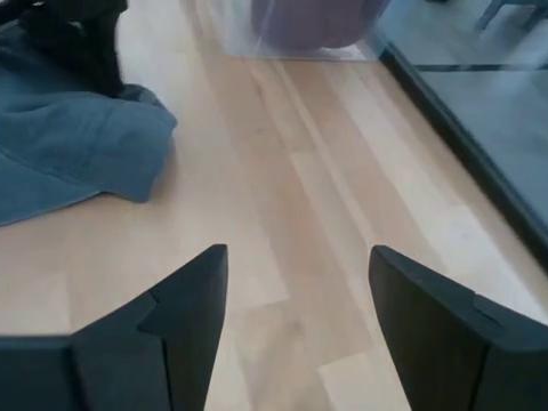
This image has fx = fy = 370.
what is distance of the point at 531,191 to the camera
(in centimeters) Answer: 188.6 cm
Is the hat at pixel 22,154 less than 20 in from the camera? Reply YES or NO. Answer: YES
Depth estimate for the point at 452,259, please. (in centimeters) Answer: 32.2 cm
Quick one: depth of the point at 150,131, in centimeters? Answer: 26.5 cm
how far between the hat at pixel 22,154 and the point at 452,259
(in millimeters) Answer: 341 mm
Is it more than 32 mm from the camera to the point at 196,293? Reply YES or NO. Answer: YES
